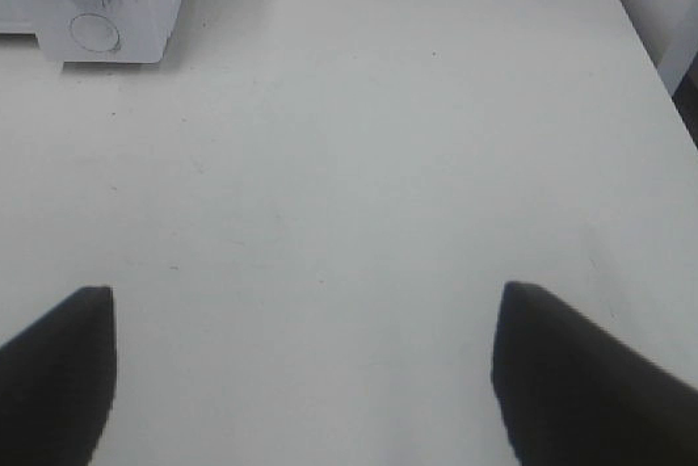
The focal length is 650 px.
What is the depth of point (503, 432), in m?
0.330
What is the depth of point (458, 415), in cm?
33.7
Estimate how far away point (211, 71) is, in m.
0.527
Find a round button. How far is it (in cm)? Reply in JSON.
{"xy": [93, 32], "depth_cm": 49.4}
